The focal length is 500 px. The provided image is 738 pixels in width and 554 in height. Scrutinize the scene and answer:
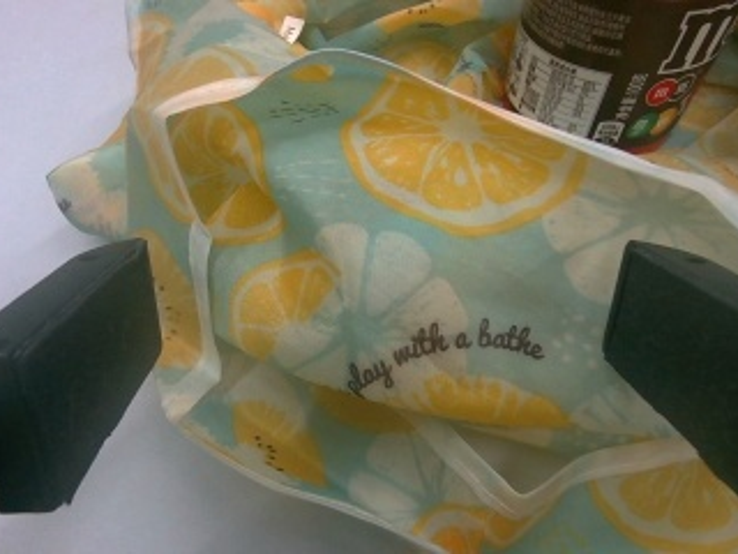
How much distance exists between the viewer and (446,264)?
9.9cm

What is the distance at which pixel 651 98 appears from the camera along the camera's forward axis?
157 millimetres

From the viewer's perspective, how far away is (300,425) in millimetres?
122

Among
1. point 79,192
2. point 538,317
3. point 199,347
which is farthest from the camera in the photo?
point 79,192

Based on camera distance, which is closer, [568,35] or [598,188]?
[598,188]

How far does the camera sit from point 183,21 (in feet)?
0.437

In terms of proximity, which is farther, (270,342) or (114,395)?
(270,342)

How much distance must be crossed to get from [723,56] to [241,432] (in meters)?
0.229

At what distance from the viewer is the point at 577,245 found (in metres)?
0.105

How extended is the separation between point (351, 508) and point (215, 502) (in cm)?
5.2

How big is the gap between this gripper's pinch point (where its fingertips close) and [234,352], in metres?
0.045

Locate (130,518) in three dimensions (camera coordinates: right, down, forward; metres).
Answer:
(-0.061, 0.061, 0.124)

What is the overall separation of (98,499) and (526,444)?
0.354ft

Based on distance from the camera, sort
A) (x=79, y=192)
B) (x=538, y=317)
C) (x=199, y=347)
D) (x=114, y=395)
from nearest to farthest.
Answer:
(x=114, y=395) < (x=538, y=317) < (x=199, y=347) < (x=79, y=192)

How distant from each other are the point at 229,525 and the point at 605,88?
164 millimetres

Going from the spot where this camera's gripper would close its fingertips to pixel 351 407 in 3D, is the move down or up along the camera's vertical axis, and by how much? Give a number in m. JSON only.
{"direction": "down", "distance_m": 0.029}

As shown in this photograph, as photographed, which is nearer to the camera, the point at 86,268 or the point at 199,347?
the point at 86,268

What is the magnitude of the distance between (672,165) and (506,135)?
0.096 m

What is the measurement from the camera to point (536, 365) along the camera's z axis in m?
0.098

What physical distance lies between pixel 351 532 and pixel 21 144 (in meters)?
0.204

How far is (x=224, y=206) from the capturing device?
0.396 ft

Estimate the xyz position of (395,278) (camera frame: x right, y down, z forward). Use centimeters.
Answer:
(0.5, 0.0, 9.8)

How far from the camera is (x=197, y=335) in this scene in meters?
0.124

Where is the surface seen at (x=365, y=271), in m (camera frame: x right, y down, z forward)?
(-0.001, -0.001, 0.098)

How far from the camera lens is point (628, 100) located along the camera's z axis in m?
0.157

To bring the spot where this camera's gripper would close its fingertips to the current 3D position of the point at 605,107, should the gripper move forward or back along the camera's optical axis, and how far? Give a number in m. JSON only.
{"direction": "forward", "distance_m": 0.048}

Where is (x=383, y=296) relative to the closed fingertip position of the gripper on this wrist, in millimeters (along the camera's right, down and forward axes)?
(-2, 2, -14)
